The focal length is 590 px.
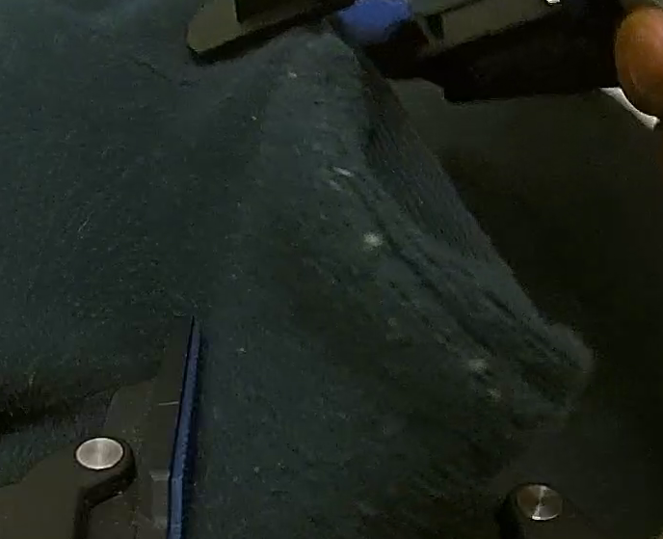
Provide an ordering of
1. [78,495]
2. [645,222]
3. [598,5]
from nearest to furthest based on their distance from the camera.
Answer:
[78,495], [598,5], [645,222]

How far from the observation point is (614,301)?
0.571 ft

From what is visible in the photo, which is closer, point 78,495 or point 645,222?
point 78,495

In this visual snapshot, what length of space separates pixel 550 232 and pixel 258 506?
0.476 feet

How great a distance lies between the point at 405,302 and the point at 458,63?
110 millimetres

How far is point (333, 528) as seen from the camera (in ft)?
0.230

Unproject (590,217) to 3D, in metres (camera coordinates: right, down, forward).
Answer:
(0.090, -0.015, 0.193)

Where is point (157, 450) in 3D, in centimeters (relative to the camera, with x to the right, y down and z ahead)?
(-2.4, 2.6, 8.1)

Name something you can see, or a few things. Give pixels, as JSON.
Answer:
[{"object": "dark teal knitted garment", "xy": [100, 192]}]

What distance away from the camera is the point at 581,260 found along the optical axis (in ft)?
0.598

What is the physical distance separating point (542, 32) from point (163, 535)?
5.89 inches

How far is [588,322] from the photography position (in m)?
0.169

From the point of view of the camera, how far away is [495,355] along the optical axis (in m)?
0.073

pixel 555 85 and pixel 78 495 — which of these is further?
pixel 555 85

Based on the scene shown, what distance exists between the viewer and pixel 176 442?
0.082m

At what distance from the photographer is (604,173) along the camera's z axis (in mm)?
206

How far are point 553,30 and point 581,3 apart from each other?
0.041 feet

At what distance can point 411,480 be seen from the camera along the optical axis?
0.230 ft
